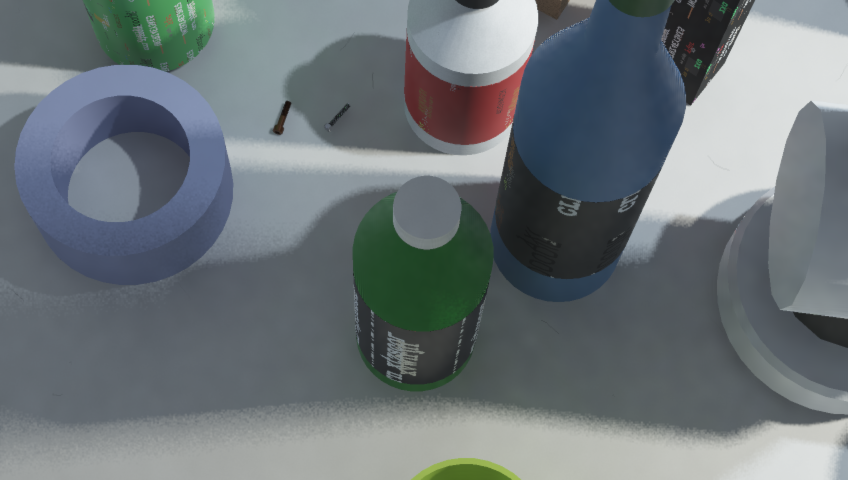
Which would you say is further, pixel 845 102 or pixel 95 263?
pixel 845 102

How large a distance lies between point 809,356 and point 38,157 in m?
0.432

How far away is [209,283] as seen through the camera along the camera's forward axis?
81.6 cm

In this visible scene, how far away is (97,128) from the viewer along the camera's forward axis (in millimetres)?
828

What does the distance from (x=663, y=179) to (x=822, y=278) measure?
0.626 feet

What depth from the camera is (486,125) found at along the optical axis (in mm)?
815

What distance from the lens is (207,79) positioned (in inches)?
33.89

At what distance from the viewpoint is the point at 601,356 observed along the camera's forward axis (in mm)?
808

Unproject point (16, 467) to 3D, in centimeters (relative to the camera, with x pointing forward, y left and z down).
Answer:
(77.5, 21.9, 12.2)

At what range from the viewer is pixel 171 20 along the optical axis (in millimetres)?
807

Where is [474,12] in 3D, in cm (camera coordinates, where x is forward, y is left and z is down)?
(73.2, -2.6, -11.6)

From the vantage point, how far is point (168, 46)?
0.830 meters

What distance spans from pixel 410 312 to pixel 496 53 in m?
0.157

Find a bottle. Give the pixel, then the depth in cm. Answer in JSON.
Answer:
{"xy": [420, 284], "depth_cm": 66.0}

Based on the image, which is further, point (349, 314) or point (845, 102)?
point (845, 102)

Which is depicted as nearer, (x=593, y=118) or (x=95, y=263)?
(x=593, y=118)

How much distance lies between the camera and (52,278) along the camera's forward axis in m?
0.814

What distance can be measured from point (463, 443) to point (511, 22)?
229 mm
